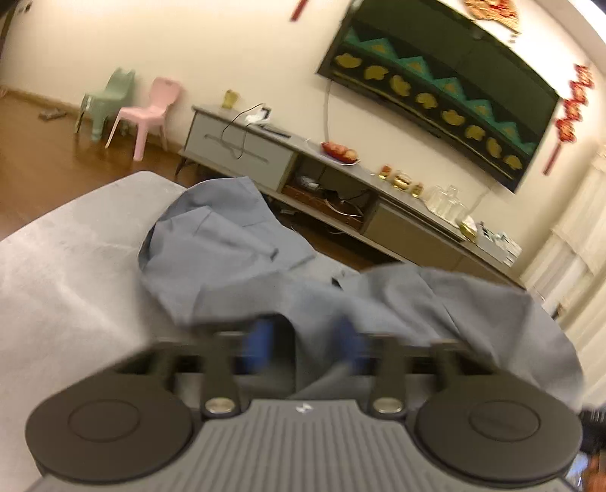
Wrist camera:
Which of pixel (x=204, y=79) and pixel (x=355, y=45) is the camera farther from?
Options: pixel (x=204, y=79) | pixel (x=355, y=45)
pixel (x=204, y=79)
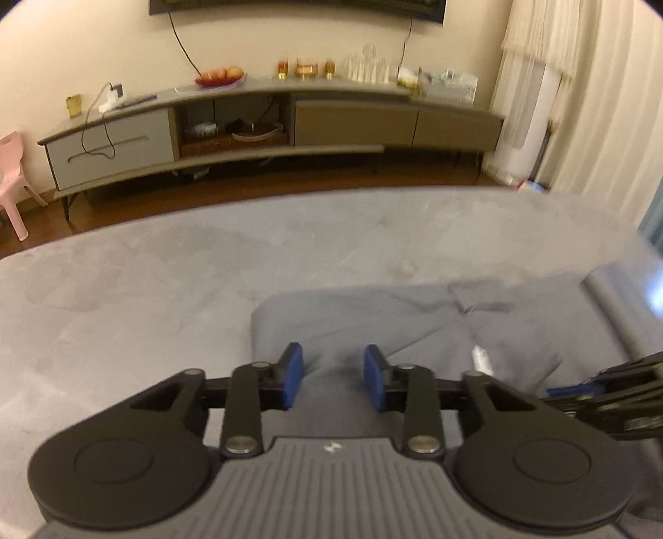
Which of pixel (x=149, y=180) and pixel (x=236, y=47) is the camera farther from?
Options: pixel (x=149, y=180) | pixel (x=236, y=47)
pixel (x=149, y=180)
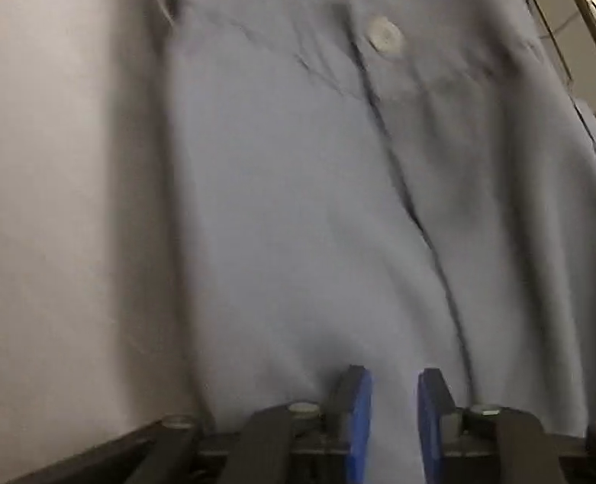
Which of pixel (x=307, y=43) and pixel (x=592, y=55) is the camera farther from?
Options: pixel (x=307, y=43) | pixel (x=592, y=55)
pixel (x=592, y=55)
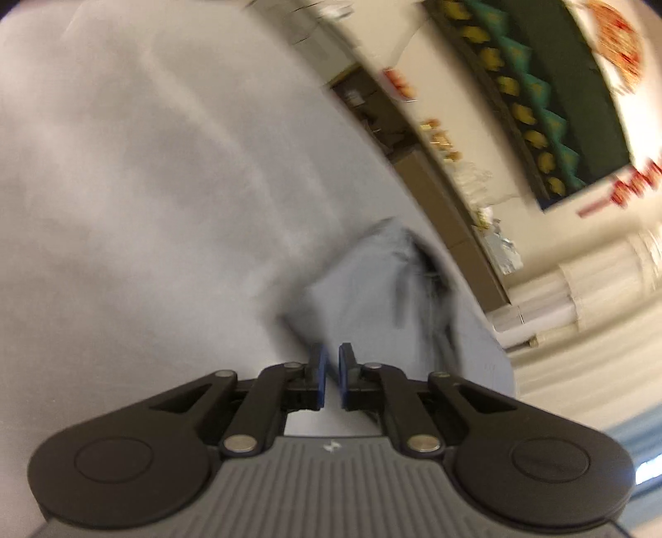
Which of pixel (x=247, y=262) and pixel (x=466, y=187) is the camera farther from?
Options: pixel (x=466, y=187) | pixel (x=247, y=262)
pixel (x=466, y=187)
